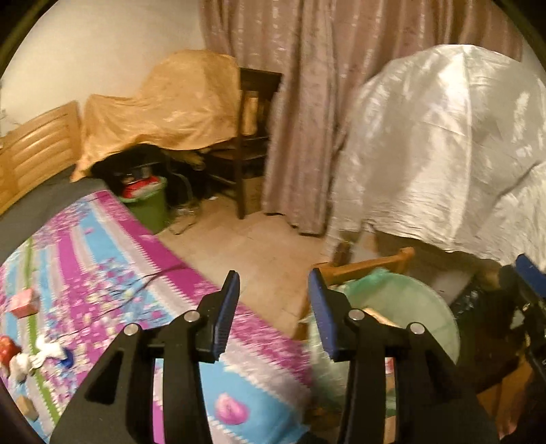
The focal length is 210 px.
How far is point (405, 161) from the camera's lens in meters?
0.475

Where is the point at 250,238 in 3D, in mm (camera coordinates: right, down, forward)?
(-148, 70, 1314)

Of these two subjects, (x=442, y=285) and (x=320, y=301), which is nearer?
(x=320, y=301)

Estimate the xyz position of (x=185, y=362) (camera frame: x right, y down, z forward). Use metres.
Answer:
(-0.029, 0.044, 0.053)

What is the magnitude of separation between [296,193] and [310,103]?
562 mm

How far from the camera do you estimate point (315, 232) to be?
131.8 cm

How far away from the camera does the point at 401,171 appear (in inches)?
19.50

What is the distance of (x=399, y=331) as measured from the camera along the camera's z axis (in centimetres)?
6.5

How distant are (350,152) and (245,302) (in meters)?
0.839

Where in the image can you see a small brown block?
(27,408)

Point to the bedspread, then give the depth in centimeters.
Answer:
(113, 273), 34.0 centimeters

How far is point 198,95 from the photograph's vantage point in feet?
3.850

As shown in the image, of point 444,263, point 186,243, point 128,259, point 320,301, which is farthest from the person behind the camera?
point 186,243

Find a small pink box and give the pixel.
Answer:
(24, 301)

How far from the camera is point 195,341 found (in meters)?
0.066

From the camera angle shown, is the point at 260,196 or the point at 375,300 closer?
the point at 375,300

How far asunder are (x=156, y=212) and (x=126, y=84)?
1.253 m

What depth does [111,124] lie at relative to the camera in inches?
36.60

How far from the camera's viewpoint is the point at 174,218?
1.384 metres

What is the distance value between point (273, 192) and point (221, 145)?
47.8cm
